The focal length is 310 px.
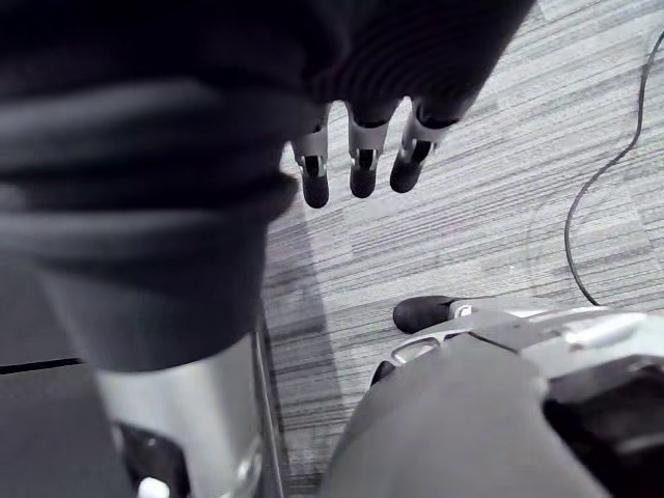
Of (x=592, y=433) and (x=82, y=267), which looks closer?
(x=82, y=267)

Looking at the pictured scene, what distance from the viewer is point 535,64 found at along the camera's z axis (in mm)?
580

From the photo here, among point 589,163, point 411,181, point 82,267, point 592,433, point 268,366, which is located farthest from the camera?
point 268,366

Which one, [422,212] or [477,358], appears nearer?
[477,358]

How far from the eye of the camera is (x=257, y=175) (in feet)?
0.19

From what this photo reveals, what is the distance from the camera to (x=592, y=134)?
527 millimetres

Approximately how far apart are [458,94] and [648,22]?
2.506ft

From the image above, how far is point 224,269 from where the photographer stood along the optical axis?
0.198ft

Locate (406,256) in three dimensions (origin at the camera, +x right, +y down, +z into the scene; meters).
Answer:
(0.168, -0.007, 0.635)

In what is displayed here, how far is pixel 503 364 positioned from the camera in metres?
0.12

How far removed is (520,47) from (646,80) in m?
0.21

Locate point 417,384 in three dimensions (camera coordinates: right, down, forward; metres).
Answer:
(0.038, 0.050, 0.126)

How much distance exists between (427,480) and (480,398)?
1.50 inches

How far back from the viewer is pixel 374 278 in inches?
25.93

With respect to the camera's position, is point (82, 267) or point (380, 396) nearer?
point (82, 267)

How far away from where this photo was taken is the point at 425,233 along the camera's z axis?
0.62m

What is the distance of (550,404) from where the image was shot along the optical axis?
4.02 inches

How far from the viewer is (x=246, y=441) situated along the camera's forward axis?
74 millimetres

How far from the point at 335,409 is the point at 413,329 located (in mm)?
241

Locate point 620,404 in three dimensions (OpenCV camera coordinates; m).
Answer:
(0.092, 0.045, 0.095)

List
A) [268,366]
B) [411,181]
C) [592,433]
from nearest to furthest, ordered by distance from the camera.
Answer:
1. [592,433]
2. [411,181]
3. [268,366]

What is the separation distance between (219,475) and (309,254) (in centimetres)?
66.6

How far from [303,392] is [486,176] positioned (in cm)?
57.9
